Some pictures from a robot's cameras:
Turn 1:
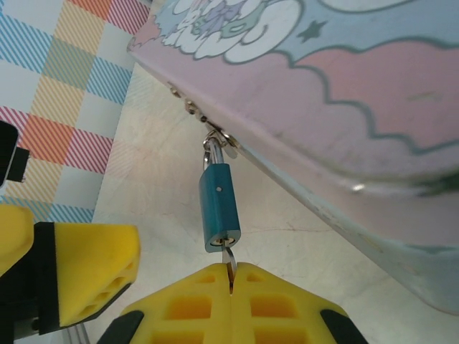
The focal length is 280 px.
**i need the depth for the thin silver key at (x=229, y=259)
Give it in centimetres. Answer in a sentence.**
The distance from the camera to the thin silver key at (x=229, y=259) is 9.0 cm.

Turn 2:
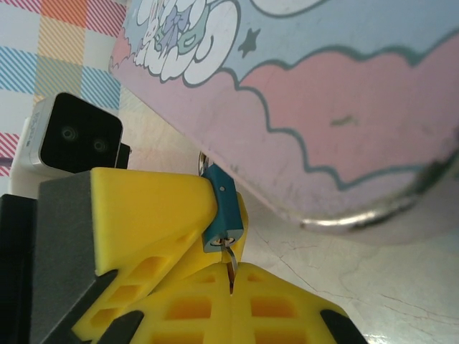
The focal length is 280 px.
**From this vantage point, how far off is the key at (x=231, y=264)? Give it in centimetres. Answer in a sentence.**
Measured from the camera, the key at (x=231, y=264) is 8.8 cm away.

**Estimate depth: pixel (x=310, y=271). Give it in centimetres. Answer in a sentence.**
From the look of it, pixel (x=310, y=271) is 15.6 cm from the camera.

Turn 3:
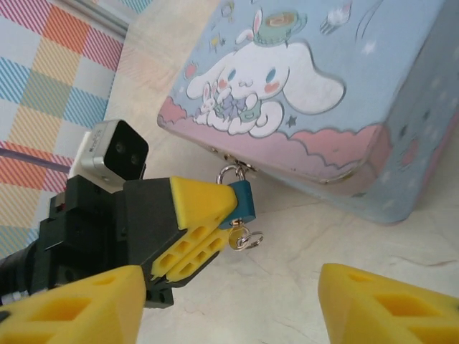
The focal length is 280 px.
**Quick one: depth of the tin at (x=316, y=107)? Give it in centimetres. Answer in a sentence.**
From where the picture was taken, the tin at (x=316, y=107) is about 12.3 cm away.

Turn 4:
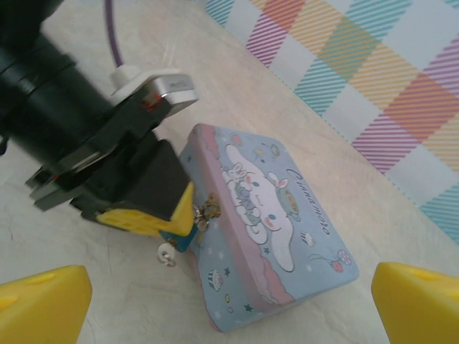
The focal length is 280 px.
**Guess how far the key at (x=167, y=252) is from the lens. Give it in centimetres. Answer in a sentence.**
The distance from the camera to the key at (x=167, y=252) is 20.6 cm.

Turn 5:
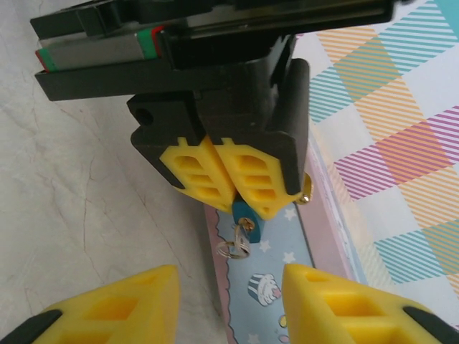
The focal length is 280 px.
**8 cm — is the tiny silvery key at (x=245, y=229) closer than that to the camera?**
no

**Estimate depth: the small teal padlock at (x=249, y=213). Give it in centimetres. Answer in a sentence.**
The range from the camera to the small teal padlock at (x=249, y=213) is 12.7 cm.

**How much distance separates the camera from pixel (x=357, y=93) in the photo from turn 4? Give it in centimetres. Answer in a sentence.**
The range from the camera to pixel (x=357, y=93) in the photo from turn 4 is 55.1 cm.

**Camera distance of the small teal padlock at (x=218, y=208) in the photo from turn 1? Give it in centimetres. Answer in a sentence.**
The small teal padlock at (x=218, y=208) in the photo from turn 1 appears at a camera distance of 9.1 cm.

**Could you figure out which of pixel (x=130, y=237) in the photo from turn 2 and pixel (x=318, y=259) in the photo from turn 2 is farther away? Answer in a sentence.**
From the camera's viewpoint, the farther of pixel (x=130, y=237) in the photo from turn 2 and pixel (x=318, y=259) in the photo from turn 2 is pixel (x=318, y=259) in the photo from turn 2.

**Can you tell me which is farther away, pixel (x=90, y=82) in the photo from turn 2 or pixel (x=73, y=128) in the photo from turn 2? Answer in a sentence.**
Of the pair pixel (x=90, y=82) in the photo from turn 2 and pixel (x=73, y=128) in the photo from turn 2, the one farther out is pixel (x=90, y=82) in the photo from turn 2.

